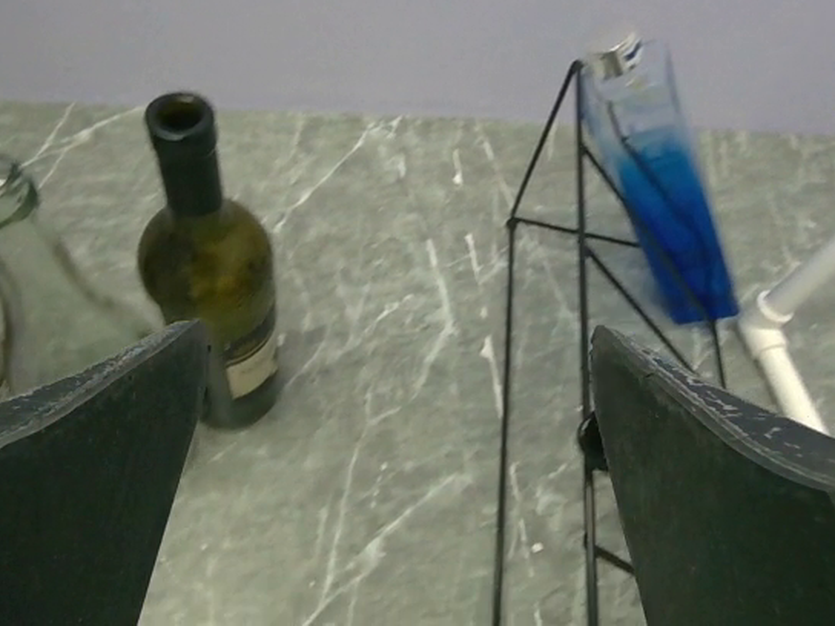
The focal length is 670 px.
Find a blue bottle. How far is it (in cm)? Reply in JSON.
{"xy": [631, 115], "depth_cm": 43.8}
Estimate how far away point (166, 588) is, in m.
0.436
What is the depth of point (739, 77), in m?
0.740
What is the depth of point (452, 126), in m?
0.726
